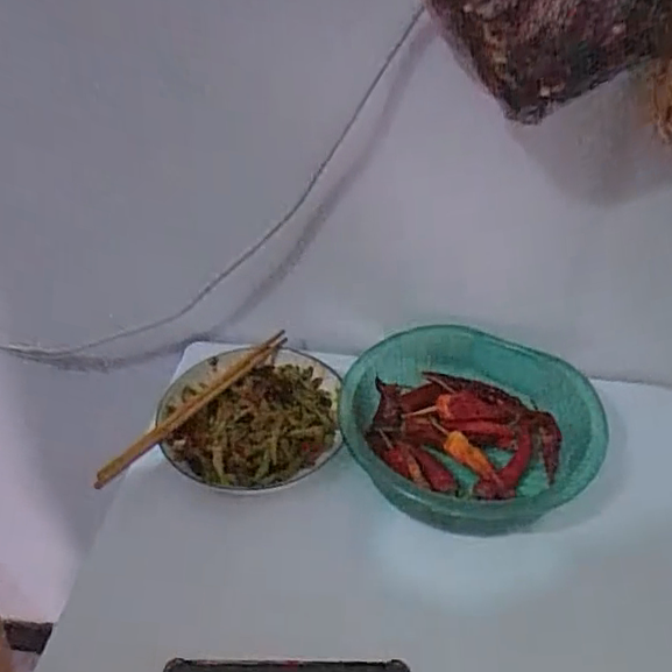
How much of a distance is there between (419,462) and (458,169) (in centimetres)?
25.2

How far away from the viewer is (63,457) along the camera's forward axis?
861mm

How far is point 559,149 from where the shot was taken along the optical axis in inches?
20.24

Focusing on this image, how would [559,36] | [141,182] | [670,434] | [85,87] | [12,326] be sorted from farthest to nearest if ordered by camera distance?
[12,326] → [670,434] → [141,182] → [85,87] → [559,36]

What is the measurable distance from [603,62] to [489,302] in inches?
10.35

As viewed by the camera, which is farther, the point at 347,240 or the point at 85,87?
the point at 347,240

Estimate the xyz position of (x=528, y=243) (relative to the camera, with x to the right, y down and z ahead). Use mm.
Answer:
(166, -80, 609)

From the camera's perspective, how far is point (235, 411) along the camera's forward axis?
2.080 ft

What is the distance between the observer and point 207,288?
706mm

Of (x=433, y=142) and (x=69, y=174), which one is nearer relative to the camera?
(x=433, y=142)

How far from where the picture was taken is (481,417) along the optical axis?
25.18 inches

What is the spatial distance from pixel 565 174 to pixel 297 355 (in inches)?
11.98

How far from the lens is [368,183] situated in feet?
1.950

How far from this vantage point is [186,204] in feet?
2.026

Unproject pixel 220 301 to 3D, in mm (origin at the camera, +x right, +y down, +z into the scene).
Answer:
(-118, -36, 719)

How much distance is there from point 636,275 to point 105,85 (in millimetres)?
458

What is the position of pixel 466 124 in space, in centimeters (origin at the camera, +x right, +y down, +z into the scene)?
(9.5, -15.4, 51.3)

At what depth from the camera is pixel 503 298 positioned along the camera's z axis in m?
0.660

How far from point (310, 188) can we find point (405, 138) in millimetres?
102

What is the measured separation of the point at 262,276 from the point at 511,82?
0.315 m

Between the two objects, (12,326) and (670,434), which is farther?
(12,326)

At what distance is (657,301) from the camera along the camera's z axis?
24.94 inches

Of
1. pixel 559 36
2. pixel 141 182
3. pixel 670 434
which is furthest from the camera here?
pixel 670 434
